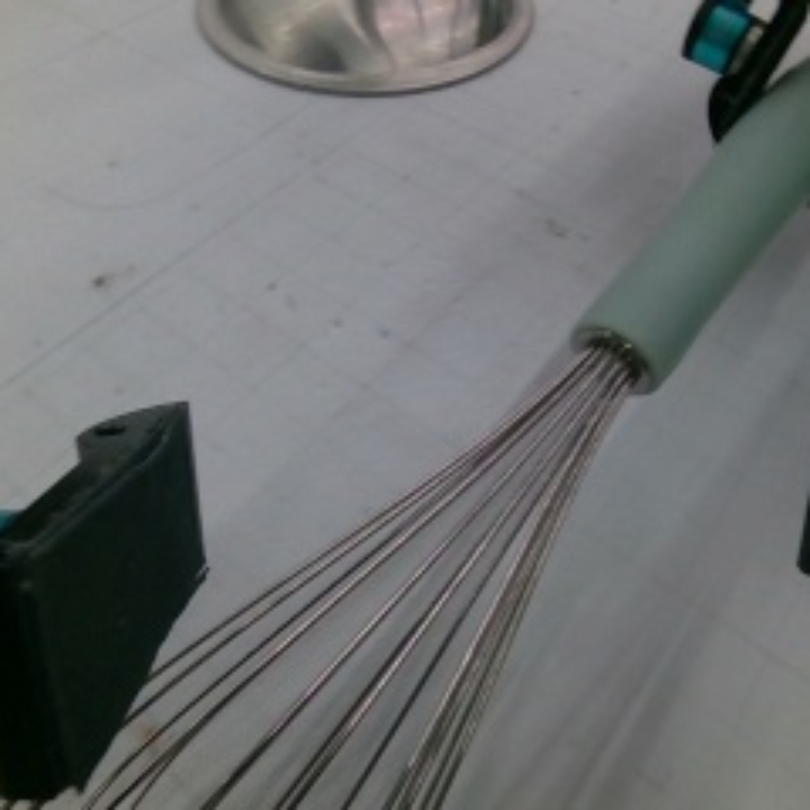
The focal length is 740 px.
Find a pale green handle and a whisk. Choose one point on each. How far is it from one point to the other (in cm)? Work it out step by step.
Pale green handle: pixel (653, 308), depth ≈ 14.8 cm
Whisk: pixel (315, 707), depth ≈ 15.7 cm
Offset in the image plane ≈ 10.9 cm
Depth offset = 15.7 - 14.8 = 0.9 cm
Total distance = √(offset in the image plane² + depth offset²) = √(10.9² + 0.9²) = 10.9 cm
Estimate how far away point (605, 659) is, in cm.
16.5
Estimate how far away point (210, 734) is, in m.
0.15
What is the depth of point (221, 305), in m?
0.22
